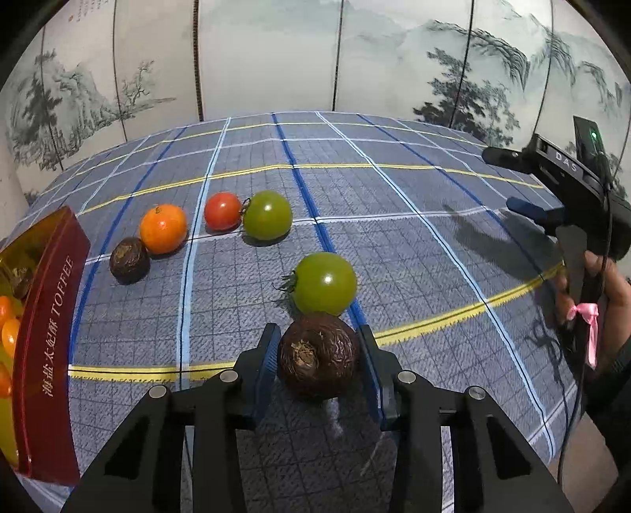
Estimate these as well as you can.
Let me know the depth of the surface at (230, 69). Report lengths in centimeters. 58.8 centimetres
Depth estimate for the surface at (245, 465), please. Report lengths in centimeters. 8.0 centimetres
Relative to the camera, is the surface at (512, 248) farther off than the surface at (221, 81)? no
Between the surface at (512, 248) and the surface at (221, 81), what's the distance? Report lengths in centimeters. 92.6 centimetres
Looking at this photo, would you say the surface at (280, 306) is nearer to the camera than the surface at (351, 205)? yes
I need the actual distance from the surface at (245, 465) to the surface at (230, 69), not the on-screen one. Report lengths in centimeters. 95.8 centimetres
